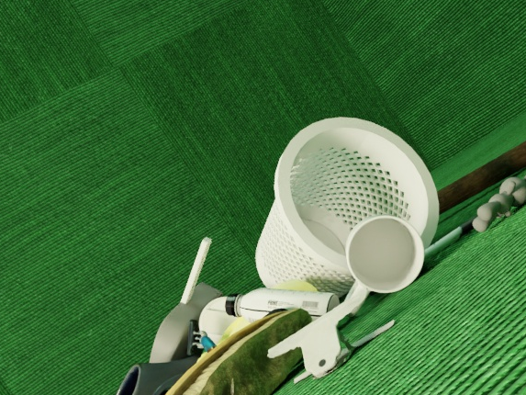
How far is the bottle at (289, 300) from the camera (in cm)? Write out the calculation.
Opposite edges: (225, 307), (338, 298)
Physical size: about 11.5 cm
Apparent size = sqrt((338 - 225)^2 + (307 - 298)^2) = 113 px
Focal length: about 840 px
Distance = focal length * physical size / apparent size = 840 * 11.5 / 113 = 85.5 cm
